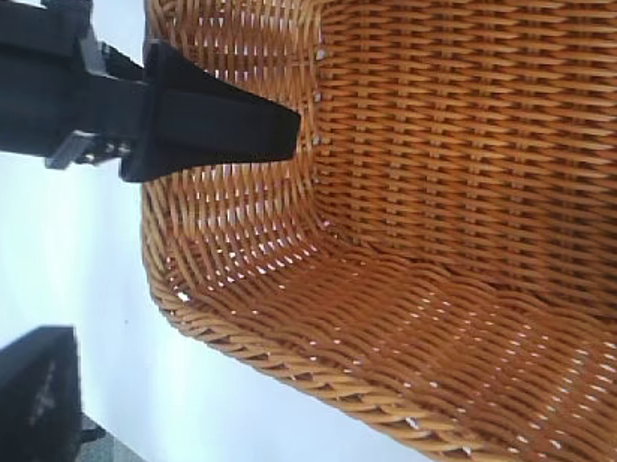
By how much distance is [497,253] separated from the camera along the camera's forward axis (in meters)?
0.308

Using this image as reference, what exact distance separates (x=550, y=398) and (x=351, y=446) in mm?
155

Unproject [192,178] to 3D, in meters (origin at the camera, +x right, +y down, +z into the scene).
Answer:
(-0.052, -0.024, 0.352)

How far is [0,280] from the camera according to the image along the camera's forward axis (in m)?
0.676

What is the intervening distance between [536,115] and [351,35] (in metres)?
0.103

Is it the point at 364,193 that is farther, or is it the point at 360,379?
the point at 364,193

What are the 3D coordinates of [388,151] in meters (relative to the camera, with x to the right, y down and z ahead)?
(0.036, -0.036, 0.343)

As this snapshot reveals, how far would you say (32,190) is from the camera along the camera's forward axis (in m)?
0.619

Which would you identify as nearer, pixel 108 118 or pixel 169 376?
pixel 108 118

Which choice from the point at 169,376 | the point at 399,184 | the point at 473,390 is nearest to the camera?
the point at 473,390

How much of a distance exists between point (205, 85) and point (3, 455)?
8.54 inches

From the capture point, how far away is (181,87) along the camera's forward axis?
0.296 m

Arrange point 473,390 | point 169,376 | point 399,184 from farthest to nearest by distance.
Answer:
point 169,376
point 399,184
point 473,390

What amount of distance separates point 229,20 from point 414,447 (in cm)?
20.0

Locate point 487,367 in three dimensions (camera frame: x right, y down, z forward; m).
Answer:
(0.063, 0.048, 0.272)

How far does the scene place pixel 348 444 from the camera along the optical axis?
1.273ft

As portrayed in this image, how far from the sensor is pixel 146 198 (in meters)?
0.350

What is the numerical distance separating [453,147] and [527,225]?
1.83 inches

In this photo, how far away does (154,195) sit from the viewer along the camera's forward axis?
13.65 inches

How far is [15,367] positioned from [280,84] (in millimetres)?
274

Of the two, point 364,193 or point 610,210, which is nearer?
point 610,210

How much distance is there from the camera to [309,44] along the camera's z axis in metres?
0.363

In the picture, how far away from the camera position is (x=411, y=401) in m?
0.261
